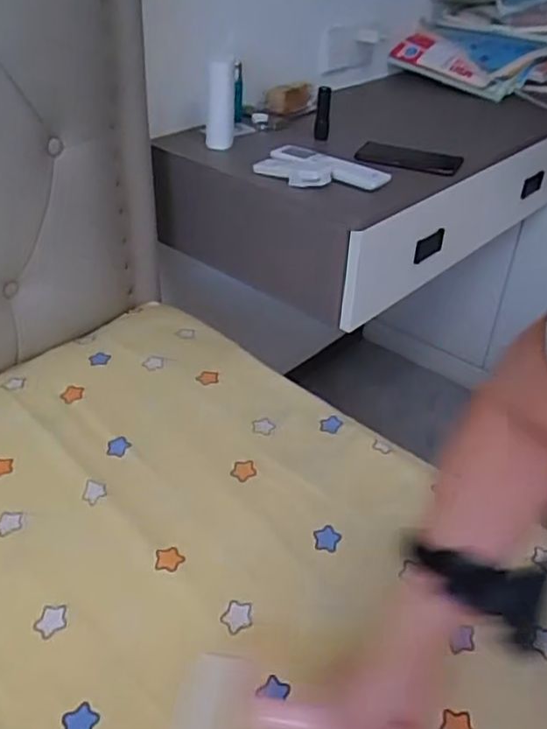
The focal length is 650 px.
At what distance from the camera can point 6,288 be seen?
2.850 ft

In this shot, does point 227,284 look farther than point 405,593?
Yes

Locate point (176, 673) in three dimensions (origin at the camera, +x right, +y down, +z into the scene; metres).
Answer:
(-0.086, 0.274, 0.585)

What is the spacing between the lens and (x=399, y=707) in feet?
1.878

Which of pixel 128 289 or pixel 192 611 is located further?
pixel 128 289

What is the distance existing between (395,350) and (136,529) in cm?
136.6

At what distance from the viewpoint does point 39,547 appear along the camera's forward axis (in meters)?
0.684

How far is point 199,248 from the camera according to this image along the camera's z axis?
110.8 cm

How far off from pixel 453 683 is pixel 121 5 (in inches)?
36.46

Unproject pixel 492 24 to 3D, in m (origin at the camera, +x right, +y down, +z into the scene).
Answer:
(0.546, -0.849, 1.612)

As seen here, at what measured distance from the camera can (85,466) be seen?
2.531 ft

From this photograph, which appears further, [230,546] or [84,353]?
[84,353]

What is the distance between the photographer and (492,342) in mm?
1806

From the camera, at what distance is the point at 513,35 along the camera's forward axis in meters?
1.564

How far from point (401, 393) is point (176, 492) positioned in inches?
48.26

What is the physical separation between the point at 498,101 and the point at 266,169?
2.582 ft

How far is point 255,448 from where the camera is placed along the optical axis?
0.817 meters

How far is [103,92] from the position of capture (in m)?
0.902

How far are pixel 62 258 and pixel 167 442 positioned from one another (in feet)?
1.250

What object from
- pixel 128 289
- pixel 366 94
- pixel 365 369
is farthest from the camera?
pixel 365 369

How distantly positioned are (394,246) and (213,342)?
1.026ft

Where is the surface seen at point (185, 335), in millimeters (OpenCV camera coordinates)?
(-139, -46, 1030)

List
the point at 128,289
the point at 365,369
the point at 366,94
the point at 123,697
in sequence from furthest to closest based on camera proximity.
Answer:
the point at 365,369 > the point at 366,94 > the point at 128,289 > the point at 123,697
